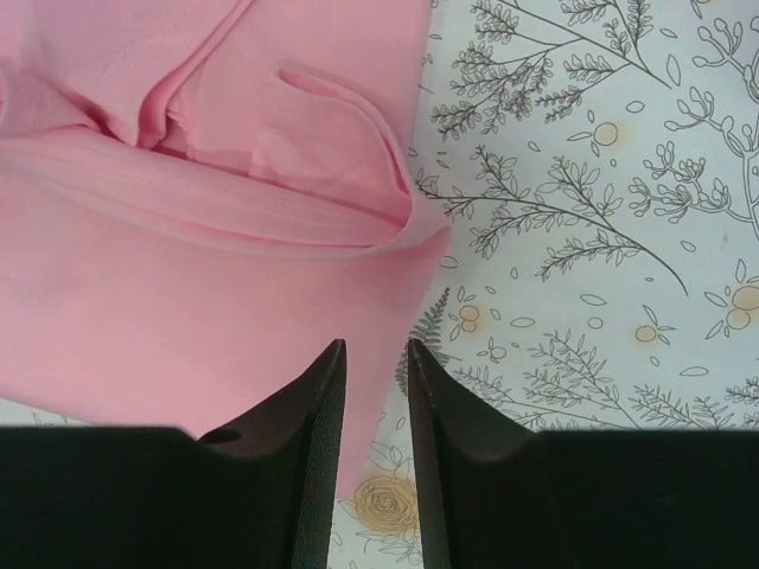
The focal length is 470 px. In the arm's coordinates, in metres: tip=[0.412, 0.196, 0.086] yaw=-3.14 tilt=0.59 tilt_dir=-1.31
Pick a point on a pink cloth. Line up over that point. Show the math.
Pink cloth: at (215, 213)
Going straight down, the gripper lands at: (402, 287)
Gap right in the image ≈ -0.074 m
Gap up in the image ≈ 0.036 m
Image right, in the arm's axes = (cos(yaw), sin(yaw)) = (cos(-3.14), sin(-3.14)) = (-1.000, -0.002)
Image up, in the arm's axes = (-sin(yaw), cos(yaw)) = (0.002, -1.000)
Move = gap right × image right + gap up × image up = -0.074 × (-1.000, -0.002) + 0.036 × (0.002, -1.000) = (0.074, -0.036) m
Target = tip + move = (0.412, 0.196) + (0.074, -0.036) = (0.486, 0.160) m
Length of the move = √(0.074² + (-0.036)²) = 0.082 m
Lined up to begin with (within 0.02 m)? 0.082 ≥ 0.02, so no
